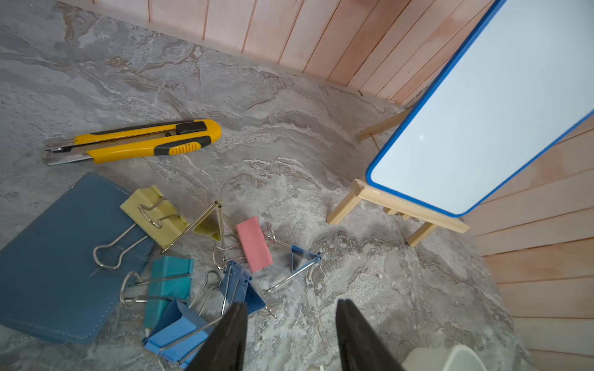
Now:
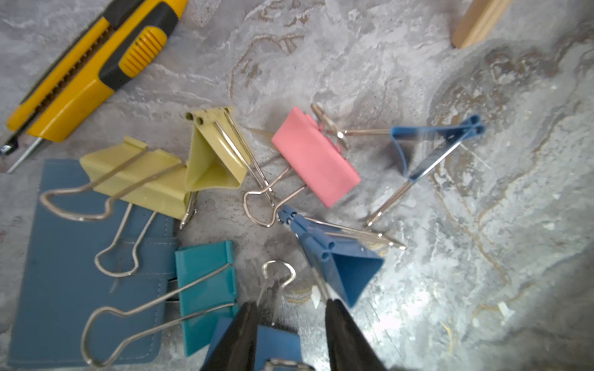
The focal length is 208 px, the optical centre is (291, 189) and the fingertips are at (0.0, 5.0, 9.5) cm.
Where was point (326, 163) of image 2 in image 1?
[260, 250]
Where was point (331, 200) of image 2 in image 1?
[255, 270]
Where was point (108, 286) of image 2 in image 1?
[89, 272]
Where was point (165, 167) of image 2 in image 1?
[171, 214]
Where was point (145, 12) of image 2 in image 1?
[198, 135]
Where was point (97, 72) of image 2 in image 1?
[156, 145]
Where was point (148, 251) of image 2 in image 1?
[128, 259]
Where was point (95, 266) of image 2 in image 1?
[91, 254]
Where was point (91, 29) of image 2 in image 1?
[164, 125]
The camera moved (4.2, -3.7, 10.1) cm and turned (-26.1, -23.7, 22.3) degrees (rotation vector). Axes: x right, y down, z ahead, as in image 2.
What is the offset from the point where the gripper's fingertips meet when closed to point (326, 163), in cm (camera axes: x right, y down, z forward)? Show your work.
In image 1: (260, 250)
Lens distortion: small, but non-square pixels can throw off triangulation
Estimated depth ≈ 10.7 cm
Right of the camera = (x − centre x) × depth / focal length = (326 − 291) × 10.7 / 208 = 1.8 cm
Down from the camera = (y − centre y) × depth / focal length = (163 − 189) × 10.7 / 208 = -1.3 cm
Offset = (right, down, depth) − fingertips = (1.8, -1.3, 10.7) − (0.0, 5.0, 9.5) = (1.8, -6.3, 1.2) cm
If I closed now, would that point be between the fingertips? no
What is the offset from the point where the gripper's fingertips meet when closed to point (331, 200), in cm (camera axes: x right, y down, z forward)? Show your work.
In image 1: (255, 270)
Lens distortion: small, but non-square pixels can throw off triangulation
Estimated depth ≈ 11.3 cm
Right of the camera = (x − centre x) × depth / focal length = (331 − 291) × 11.3 / 208 = 2.2 cm
Down from the camera = (y − centre y) × depth / focal length = (200 − 189) × 11.3 / 208 = 0.6 cm
Offset = (right, down, depth) − fingertips = (2.2, 0.6, 11.3) − (0.0, 5.0, 9.5) = (2.2, -4.4, 1.8) cm
If I closed now, would that point be between the fingertips? no
